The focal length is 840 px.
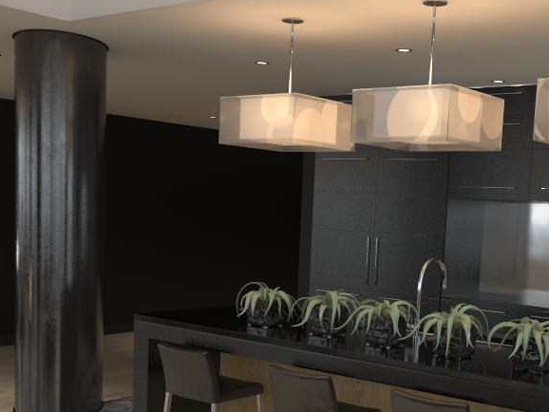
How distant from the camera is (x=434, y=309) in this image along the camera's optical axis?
7.01 meters

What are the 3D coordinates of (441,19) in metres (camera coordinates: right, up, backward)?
(0.89, 0.98, -4.58)

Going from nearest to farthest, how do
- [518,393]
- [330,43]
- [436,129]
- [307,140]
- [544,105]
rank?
1. [518,393]
2. [544,105]
3. [436,129]
4. [307,140]
5. [330,43]

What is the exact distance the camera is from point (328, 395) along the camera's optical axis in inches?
148

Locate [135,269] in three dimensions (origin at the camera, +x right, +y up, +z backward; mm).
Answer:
(-1799, -825, -10964)

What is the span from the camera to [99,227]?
19.2 ft

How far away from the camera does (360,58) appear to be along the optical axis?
5.87 m

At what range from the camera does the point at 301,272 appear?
799cm

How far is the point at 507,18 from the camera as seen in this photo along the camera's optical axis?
4.46 metres

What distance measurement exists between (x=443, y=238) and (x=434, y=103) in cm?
326

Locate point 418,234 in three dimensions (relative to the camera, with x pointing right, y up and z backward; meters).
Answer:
(1.23, -0.24, -7.14)

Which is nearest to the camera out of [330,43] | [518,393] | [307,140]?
[518,393]

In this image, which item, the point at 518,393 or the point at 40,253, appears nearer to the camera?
the point at 518,393

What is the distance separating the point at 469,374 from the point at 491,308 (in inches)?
135

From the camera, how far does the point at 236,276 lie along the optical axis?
1239 centimetres

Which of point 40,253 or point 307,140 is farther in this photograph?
point 40,253

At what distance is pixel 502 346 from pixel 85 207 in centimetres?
288

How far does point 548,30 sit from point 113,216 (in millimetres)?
7037

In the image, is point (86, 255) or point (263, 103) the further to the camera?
point (86, 255)

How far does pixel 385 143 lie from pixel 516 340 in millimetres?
1352

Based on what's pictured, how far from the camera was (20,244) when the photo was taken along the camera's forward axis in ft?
18.4

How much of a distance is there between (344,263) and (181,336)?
3337 millimetres

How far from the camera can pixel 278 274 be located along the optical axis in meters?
13.1
